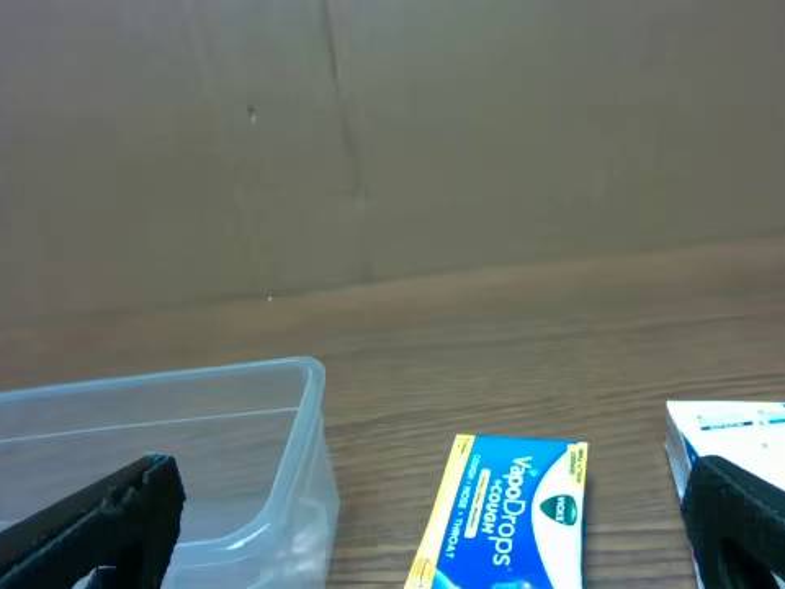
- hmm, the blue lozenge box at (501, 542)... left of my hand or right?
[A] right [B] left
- [A] right
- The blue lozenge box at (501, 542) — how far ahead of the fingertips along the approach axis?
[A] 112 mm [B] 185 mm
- [A] 112 mm
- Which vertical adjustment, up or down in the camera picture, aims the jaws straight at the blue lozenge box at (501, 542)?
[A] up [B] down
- [B] down
